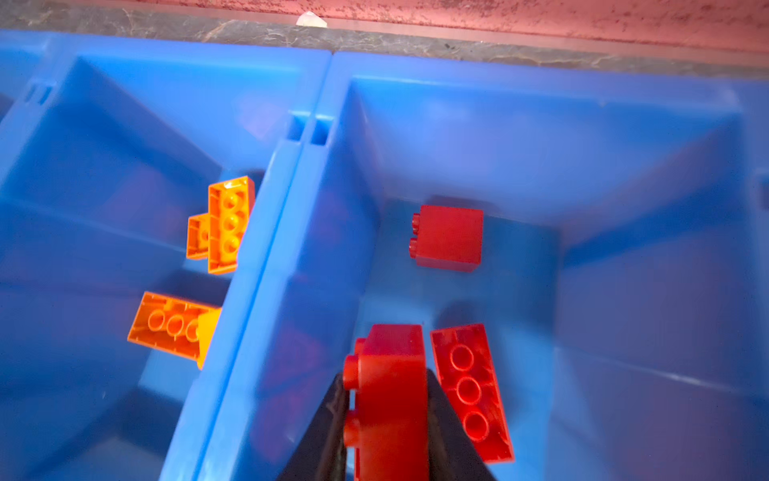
The red lego located at x=391, y=400 lies roughly 20 mm from the fingertips.
